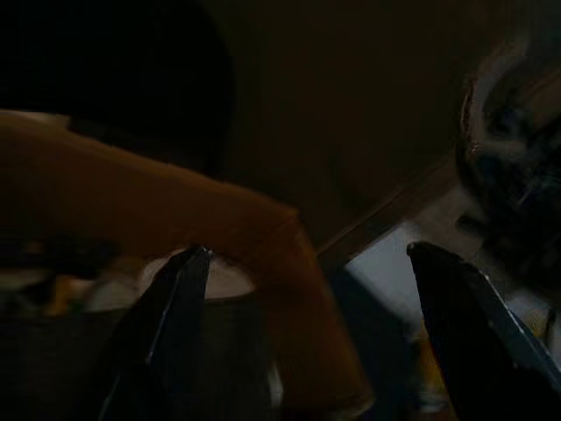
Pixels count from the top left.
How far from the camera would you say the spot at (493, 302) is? 7.4 centimetres
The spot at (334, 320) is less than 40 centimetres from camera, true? no
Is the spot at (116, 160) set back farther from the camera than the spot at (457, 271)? yes
